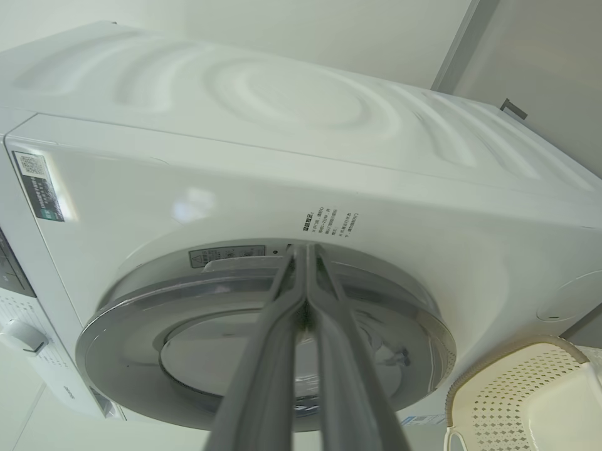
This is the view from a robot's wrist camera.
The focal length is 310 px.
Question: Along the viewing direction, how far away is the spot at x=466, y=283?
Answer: 33.1 cm.

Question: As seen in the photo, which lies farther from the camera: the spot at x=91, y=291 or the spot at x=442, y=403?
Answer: The spot at x=442, y=403.

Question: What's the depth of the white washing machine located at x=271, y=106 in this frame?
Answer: 34.6 cm.

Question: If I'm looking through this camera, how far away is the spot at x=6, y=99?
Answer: 25.7 cm.

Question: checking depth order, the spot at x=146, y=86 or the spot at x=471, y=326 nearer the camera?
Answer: The spot at x=146, y=86.

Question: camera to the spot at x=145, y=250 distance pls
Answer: 28.8 cm.

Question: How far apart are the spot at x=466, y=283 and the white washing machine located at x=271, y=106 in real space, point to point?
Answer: 28.5 cm.

